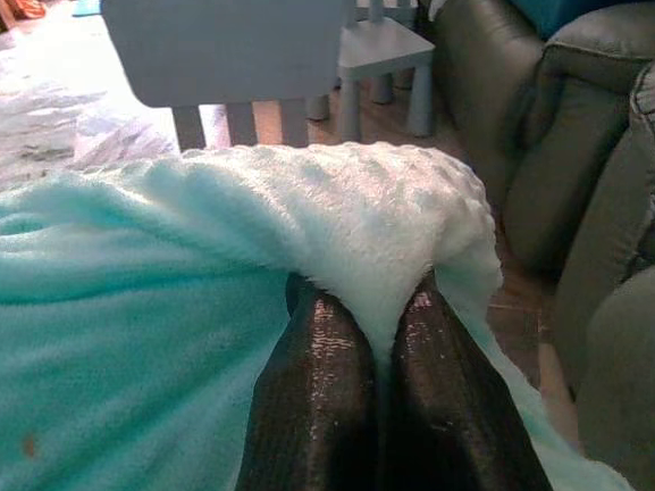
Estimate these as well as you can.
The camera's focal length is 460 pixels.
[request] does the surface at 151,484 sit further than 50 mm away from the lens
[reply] yep
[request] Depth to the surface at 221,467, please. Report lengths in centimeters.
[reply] Roughly 8.7 cm from the viewpoint.
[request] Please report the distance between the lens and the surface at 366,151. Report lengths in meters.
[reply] The surface at 366,151 sits about 0.116 m away.
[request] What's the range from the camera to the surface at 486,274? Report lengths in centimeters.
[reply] Somewhere near 11.8 cm.
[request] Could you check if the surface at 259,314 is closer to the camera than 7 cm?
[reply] nope
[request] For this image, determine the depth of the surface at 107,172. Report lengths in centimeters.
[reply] Roughly 12.3 cm from the viewpoint.
